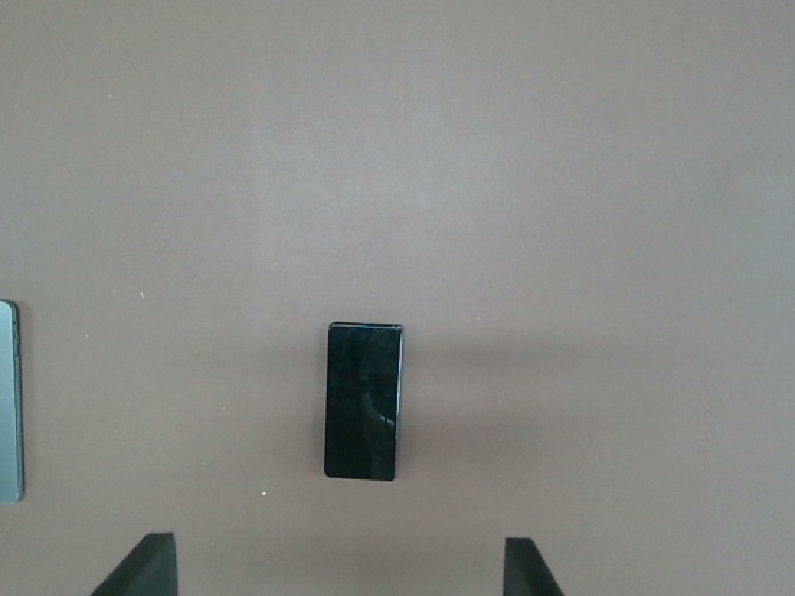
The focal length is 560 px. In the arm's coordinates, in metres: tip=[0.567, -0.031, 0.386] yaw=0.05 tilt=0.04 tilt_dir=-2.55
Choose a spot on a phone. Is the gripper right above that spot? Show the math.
Phone: pixel (365, 351)
Going straight down, the gripper lands at: (379, 357)
Error right in the image ≈ -0.014 m
Error up in the image ≈ 0.005 m
Image right, in the arm's axes = (cos(yaw), sin(yaw)) = (cos(0.05), sin(0.05)) = (0.999, 0.050)
Image up, in the arm's axes = (-sin(yaw), cos(yaw)) = (-0.050, 0.999)
Move = error right × image right + error up × image up = -0.014 × (0.999, 0.050) + 0.005 × (-0.050, 0.999) = (-0.014, 0.004) m
Goal = tip + move = (0.567, -0.031) + (-0.014, 0.004) = (0.553, -0.027) m
Distance to move = √((-0.014)² + 0.004²) = 0.015 m
Lined up (within 0.02 m)? 0.015 < 0.02, so yes
